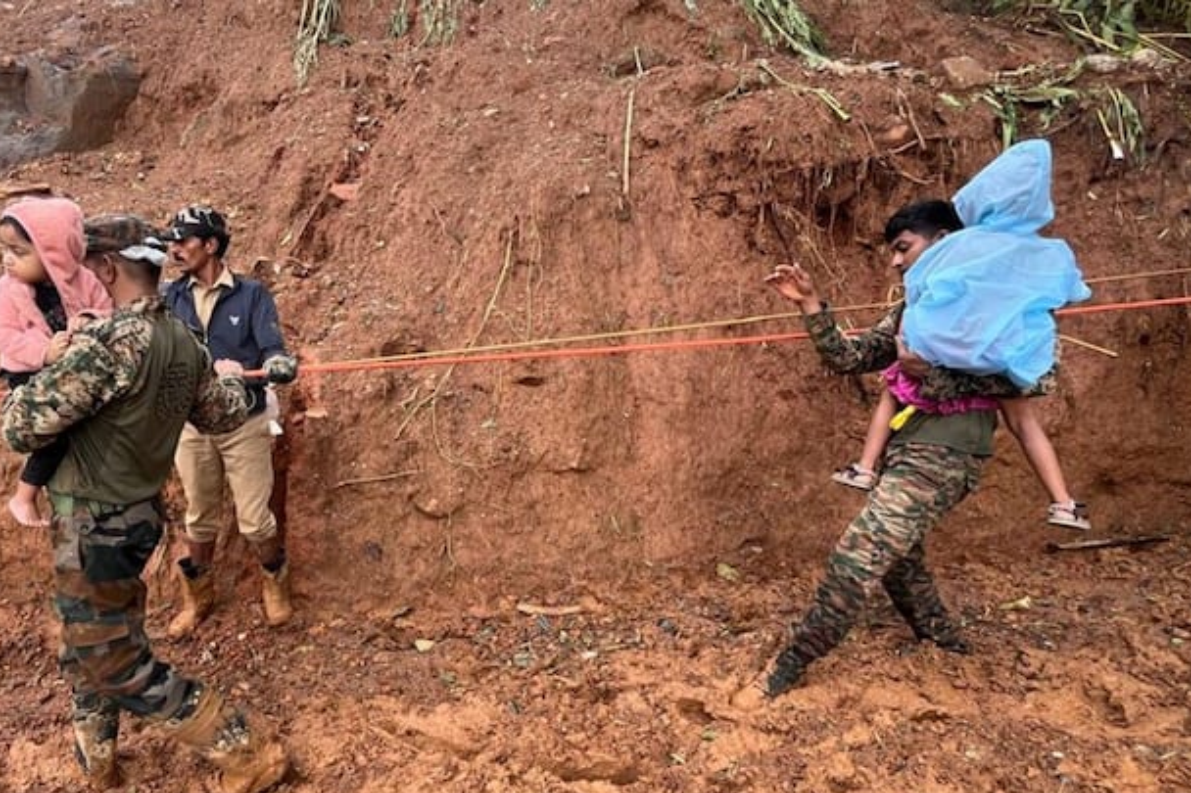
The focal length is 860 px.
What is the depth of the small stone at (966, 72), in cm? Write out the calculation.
Edges: (944, 73), (992, 73)
True size: about 28.5 cm
Size in the image = 992 - 944 = 48 px
Depth = focal length * true size / size in the image = 860 * 28.5 / 48 = 510.6 cm
